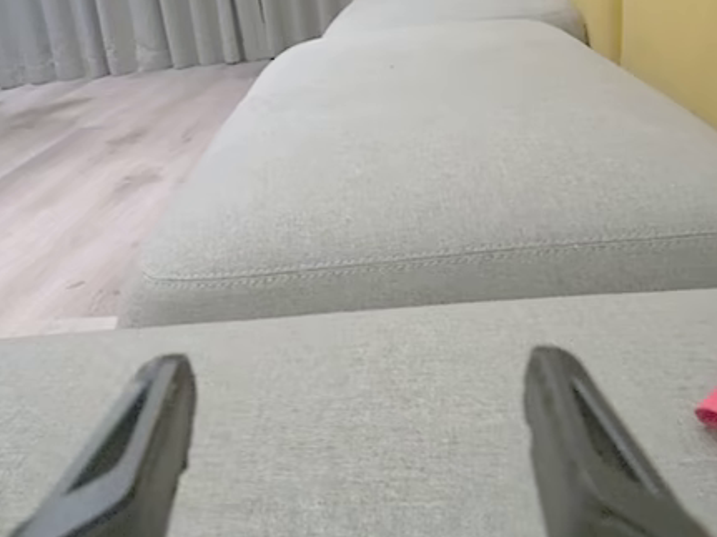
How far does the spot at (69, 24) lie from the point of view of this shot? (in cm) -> 370.7 cm
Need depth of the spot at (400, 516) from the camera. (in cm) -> 26.9 cm
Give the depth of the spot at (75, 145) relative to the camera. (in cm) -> 253.1 cm
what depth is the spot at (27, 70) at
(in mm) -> 3797 mm
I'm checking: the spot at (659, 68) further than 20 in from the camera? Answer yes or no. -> yes
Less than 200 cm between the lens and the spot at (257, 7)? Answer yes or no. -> no
